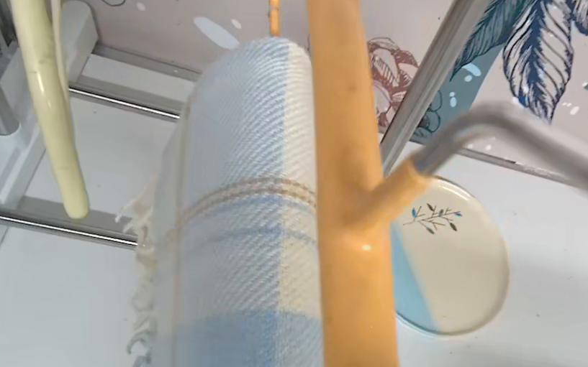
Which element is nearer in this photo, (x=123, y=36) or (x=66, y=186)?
(x=66, y=186)

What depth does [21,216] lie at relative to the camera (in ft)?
1.72

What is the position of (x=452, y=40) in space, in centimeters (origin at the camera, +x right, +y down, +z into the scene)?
(11.3, -9.5, 33.6)

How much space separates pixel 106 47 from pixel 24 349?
37.0 cm

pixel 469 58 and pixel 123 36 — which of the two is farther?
pixel 123 36

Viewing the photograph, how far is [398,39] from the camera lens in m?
0.63

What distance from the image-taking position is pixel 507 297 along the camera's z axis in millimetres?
598

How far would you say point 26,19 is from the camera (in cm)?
19.1

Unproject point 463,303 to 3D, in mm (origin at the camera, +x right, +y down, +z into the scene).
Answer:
(214, 142, 576)

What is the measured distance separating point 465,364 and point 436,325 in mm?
55

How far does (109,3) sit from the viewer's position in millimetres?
656

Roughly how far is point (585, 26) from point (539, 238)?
275mm

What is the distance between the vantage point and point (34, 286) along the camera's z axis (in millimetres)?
520

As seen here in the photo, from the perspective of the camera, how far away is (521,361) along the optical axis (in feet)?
1.83

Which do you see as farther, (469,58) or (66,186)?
(469,58)

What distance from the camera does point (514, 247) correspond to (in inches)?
25.16

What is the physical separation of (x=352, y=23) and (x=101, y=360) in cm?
49.1

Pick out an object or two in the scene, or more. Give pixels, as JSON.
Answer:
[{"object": "orange hanger", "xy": [355, 315]}]
